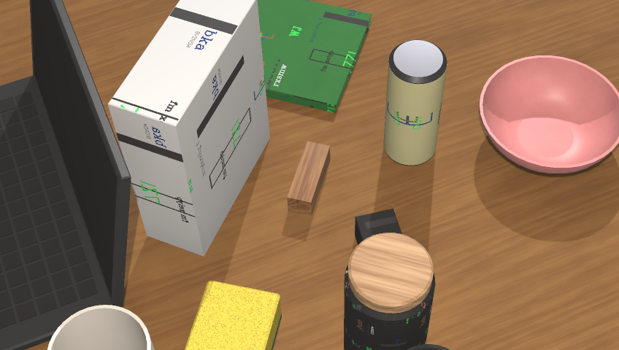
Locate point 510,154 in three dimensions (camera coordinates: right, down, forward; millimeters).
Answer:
(192, -20, 949)

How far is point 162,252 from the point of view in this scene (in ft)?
3.102

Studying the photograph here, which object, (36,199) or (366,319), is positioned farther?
(36,199)

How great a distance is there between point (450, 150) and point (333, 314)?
0.221 meters

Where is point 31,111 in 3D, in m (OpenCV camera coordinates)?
(-0.290, -0.066, 1.034)

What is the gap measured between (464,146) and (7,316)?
1.546ft

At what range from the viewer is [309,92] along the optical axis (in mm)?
1039

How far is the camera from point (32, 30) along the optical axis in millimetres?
1005

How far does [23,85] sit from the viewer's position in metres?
1.055

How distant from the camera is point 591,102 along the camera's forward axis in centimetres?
101.3

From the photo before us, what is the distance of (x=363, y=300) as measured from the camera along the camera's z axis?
0.759 metres

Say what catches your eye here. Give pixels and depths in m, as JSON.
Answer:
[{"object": "bowl", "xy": [550, 114], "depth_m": 1.026}, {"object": "box", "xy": [194, 119], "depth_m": 0.810}]

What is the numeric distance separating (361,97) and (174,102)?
30.7cm

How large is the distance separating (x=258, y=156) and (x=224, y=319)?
0.667 feet

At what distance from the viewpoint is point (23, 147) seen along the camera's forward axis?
1.006 metres

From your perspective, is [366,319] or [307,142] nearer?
[366,319]

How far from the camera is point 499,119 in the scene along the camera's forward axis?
101.4 cm

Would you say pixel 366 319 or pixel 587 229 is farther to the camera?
pixel 587 229
